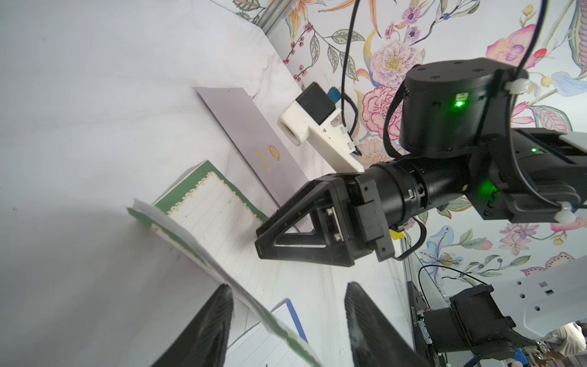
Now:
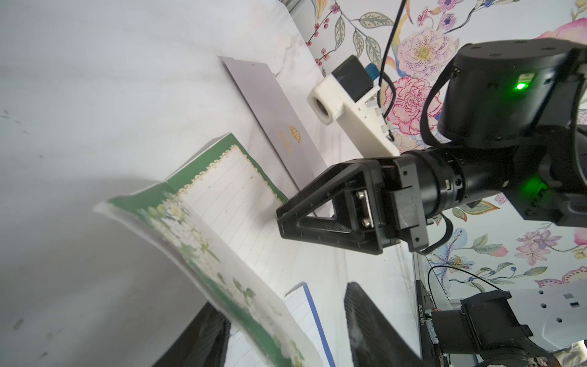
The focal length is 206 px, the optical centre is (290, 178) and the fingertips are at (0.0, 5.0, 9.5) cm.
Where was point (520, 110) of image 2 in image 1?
[463, 123]
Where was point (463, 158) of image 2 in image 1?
[424, 168]
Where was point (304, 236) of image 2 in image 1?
[280, 255]
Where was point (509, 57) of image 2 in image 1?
[446, 79]
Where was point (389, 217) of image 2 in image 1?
[357, 230]
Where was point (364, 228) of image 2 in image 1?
[336, 243]
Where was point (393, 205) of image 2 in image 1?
[358, 219]
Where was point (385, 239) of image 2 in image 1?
[357, 251]
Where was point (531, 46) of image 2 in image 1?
[466, 67]
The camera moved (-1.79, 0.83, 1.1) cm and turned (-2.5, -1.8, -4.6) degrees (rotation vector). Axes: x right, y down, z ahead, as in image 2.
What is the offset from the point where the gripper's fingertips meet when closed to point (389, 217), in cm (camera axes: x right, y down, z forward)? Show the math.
Same point in image 1: (357, 230)
Lens distortion: small
With the camera's turn undone = (357, 230) rotated by (2.5, 1.8, 4.6) degrees = (359, 226)
Shift in x = 359 − 389 = -30 px
Pixels from centre = 359 − 290 = 69 px
Depth = (focal length × move right − pixels from centre × move ahead) ÷ shift = (206 × (-1.79) − 69 × 1.1) ÷ (-30) = (-368.74 − 75.9) ÷ (-30) = -444.64 ÷ (-30) = 14.8 cm
Right of the camera ≈ 7.1 cm
Down from the camera ≈ 2.6 cm
Offset = (right, down, depth) − fingertips = (7.1, 2.6, 14.8) − (0.0, 5.0, 9.5) = (7.1, -2.4, 5.3) cm
Between the fingers? no
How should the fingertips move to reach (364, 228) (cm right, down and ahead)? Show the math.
Same point in image 1: (336, 243)
Lens distortion: small
With the camera's turn undone = (336, 243) rotated by (2.5, 1.8, 4.6) degrees = (337, 237)
Shift in x = 337 − 364 = -27 px
Pixels from centre = 337 − 290 = 47 px
Depth = (focal length × move right − pixels from centre × move ahead) ÷ shift = (206 × (-1.79) − 47 × 1.1) ÷ (-27) = (-368.74 − 51.7) ÷ (-27) = -420.44 ÷ (-27) = 15.6 cm
Right of the camera ≈ 5.6 cm
Down from the camera ≈ 3.6 cm
Offset = (right, down, depth) − fingertips = (5.6, 3.6, 15.6) − (0.0, 5.0, 9.5) = (5.6, -1.4, 6.1) cm
Between the fingers? no
